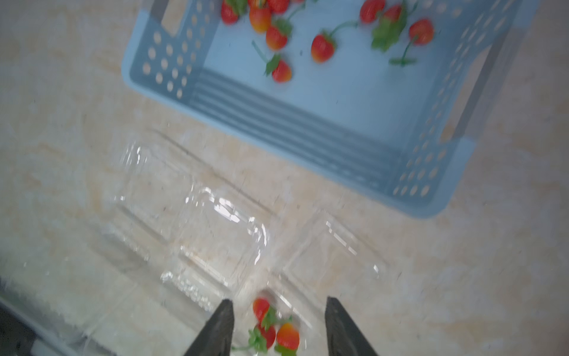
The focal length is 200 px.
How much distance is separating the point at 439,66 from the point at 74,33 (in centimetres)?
47.5

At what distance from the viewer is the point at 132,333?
0.267 meters

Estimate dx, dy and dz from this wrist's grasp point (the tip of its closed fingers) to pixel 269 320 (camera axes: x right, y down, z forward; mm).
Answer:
(-14, 96, 135)

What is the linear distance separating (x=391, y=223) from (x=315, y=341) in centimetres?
15.7

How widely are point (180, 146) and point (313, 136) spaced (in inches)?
6.72

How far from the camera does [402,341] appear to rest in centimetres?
22.4

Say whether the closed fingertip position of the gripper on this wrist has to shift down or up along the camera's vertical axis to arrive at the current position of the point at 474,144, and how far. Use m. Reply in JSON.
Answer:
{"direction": "up", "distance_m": 0.078}

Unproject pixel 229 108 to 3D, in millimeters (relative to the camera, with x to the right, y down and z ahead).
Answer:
(-64, -89, 248)

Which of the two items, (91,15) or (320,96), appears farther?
(91,15)

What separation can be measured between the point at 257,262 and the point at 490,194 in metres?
0.267

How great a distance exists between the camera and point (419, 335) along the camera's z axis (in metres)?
0.221

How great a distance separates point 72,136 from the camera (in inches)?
11.10

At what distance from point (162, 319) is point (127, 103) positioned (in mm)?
273

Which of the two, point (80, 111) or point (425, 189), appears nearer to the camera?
point (425, 189)

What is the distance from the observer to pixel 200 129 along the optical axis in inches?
10.12

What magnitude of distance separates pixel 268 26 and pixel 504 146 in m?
0.288

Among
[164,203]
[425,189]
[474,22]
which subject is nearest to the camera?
[425,189]

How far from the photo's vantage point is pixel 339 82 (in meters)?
0.229

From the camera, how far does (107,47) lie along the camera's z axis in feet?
0.910

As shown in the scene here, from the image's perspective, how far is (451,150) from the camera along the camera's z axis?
0.505 ft

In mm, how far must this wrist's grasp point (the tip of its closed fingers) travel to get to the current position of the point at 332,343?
27

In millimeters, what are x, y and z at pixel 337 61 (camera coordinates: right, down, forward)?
(65, -133, 230)

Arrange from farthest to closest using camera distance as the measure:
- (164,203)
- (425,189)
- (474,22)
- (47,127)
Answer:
(47,127), (164,203), (474,22), (425,189)

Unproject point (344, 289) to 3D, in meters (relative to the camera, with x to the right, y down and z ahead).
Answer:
(0.074, 0.114, 0.232)

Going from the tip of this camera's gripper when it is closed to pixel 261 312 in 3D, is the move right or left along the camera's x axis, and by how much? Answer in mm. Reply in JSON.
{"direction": "left", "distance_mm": 23}

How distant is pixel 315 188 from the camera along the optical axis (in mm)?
237
